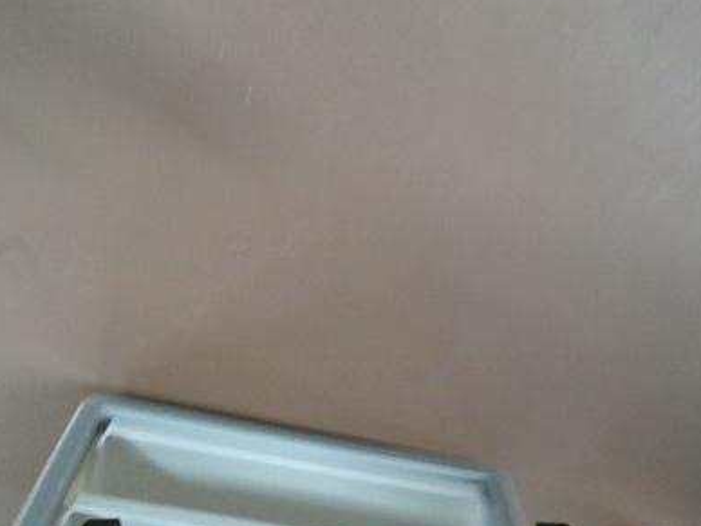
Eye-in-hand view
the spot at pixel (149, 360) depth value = 45 cm
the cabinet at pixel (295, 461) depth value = 45 cm
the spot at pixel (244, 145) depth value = 39 cm
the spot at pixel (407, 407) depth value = 46 cm
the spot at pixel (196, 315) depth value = 44 cm
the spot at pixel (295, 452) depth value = 45 cm
